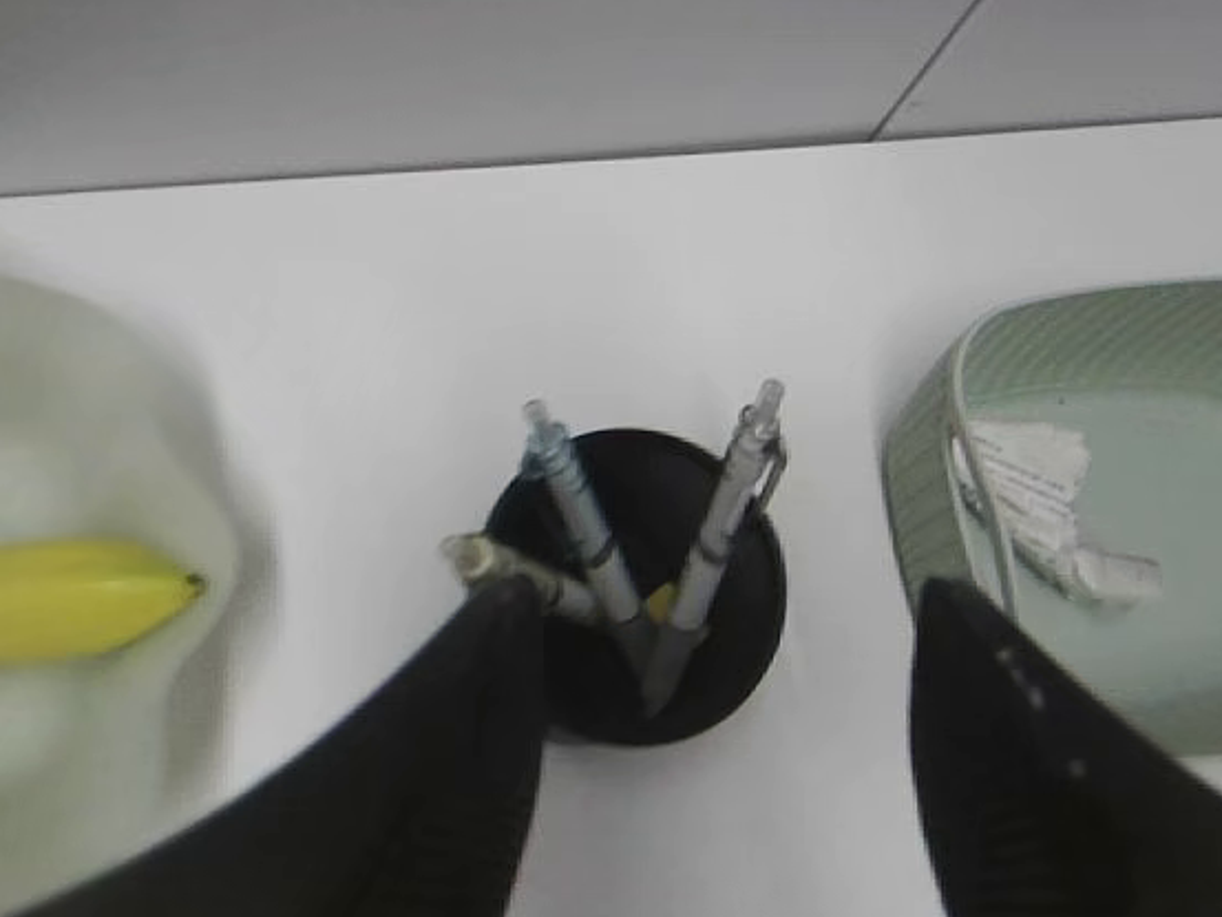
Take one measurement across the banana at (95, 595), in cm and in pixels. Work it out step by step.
True size ≈ 3.2 cm
Endpoints: (89, 540), (102, 652)
Size in the image = sqrt((102 - 89)^2 + (652 - 540)^2) = 113 px
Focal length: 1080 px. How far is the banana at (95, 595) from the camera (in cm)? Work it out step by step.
Distance = focal length * true size / size in the image = 1080 * 3.2 / 113 = 30.6 cm
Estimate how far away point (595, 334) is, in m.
0.415
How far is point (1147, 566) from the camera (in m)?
0.389
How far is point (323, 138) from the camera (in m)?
0.389
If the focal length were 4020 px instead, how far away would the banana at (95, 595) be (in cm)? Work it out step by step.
Distance = focal length * true size / size in the image = 4020 * 3.2 / 113 = 113.8 cm
